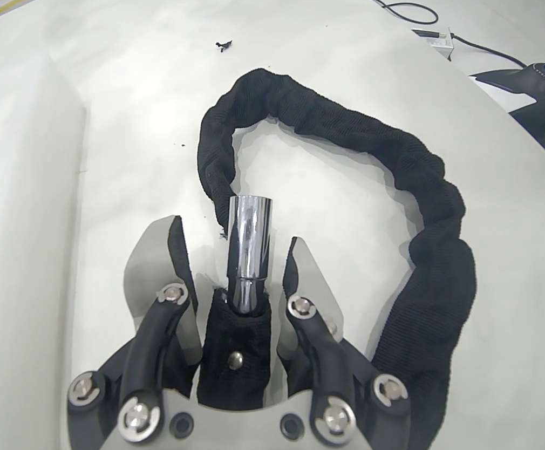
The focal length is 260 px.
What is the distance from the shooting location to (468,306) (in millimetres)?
108

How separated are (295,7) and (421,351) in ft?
0.986

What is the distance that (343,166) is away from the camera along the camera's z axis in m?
0.168

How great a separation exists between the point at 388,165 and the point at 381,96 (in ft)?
0.225

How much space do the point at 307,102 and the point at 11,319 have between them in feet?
0.632

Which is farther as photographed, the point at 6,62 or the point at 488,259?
the point at 6,62

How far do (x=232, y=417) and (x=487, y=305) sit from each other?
0.435 feet

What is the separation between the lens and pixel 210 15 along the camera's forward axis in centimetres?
25.5

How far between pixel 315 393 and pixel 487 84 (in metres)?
0.717

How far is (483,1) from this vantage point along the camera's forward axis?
4.048 feet

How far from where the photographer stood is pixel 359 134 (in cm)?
15.7

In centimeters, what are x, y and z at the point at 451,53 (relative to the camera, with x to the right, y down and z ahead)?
(69.8, -66.9, 107.8)

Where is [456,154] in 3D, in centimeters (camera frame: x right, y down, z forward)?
(11.3, -4.4, 17.1)

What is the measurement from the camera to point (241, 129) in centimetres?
18.4

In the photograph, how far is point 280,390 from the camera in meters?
0.112

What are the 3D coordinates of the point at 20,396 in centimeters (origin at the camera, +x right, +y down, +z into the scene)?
(-10.5, 7.2, 8.5)

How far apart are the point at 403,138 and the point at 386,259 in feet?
0.214

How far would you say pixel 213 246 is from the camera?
5.58 inches

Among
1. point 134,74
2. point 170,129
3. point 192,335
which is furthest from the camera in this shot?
point 134,74

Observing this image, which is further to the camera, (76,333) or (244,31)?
(244,31)

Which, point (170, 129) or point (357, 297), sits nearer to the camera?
point (357, 297)

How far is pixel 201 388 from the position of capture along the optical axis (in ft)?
0.298

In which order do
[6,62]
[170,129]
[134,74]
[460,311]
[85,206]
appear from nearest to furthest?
[460,311] → [85,206] → [170,129] → [134,74] → [6,62]
